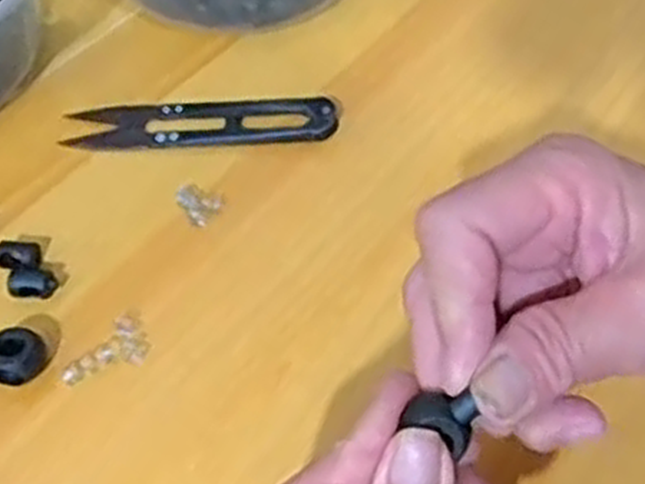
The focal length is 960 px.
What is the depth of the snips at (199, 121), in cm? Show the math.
Edges: (66, 138), (339, 126)
Real size ≈ 10.4 cm
Apparent size = sqrt((339 - 66)^2 + (138 - 126)^2) = 273 px
Depth = focal length * real size / apparent size = 960 * 10.4 / 273 = 36.6 cm
